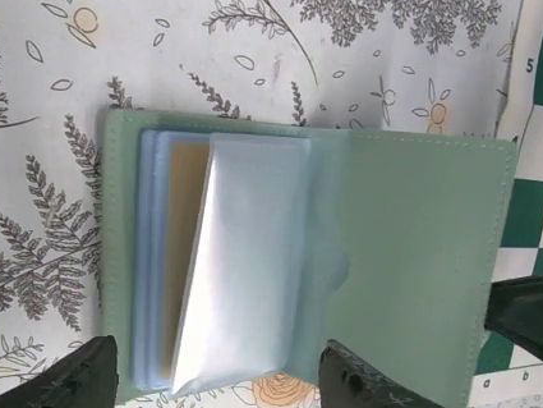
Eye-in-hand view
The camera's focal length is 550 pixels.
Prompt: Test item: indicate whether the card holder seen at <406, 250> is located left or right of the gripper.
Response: right

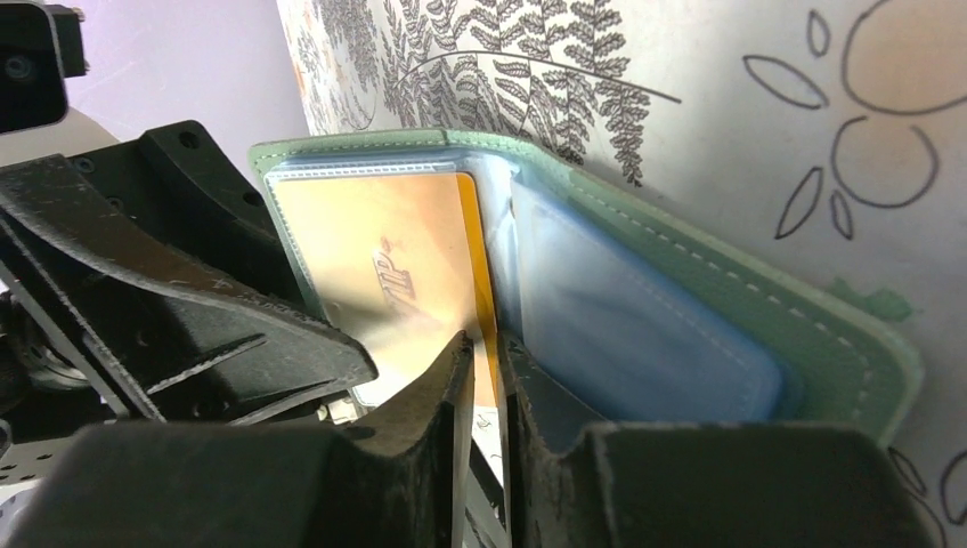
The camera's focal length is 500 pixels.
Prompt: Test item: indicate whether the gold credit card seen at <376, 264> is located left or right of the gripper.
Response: left

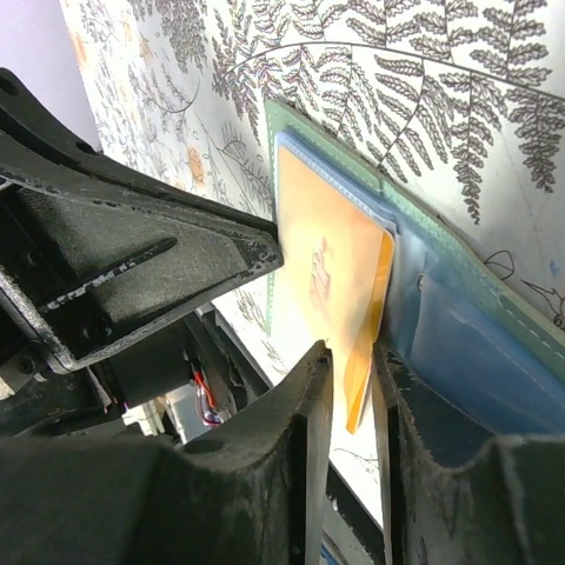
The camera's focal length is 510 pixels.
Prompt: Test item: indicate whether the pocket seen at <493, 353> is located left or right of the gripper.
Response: right

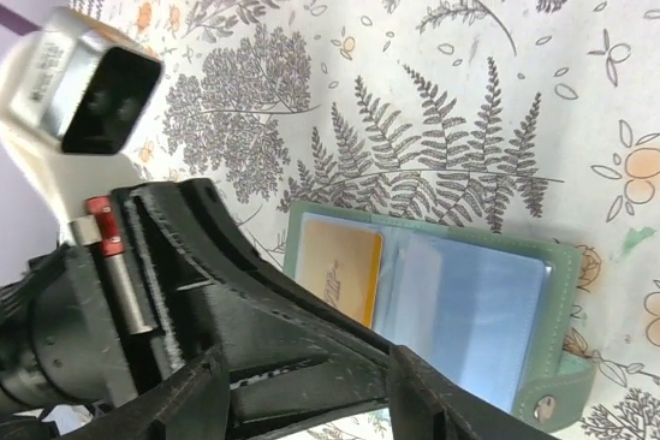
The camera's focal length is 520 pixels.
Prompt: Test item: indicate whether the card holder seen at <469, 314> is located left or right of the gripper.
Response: right

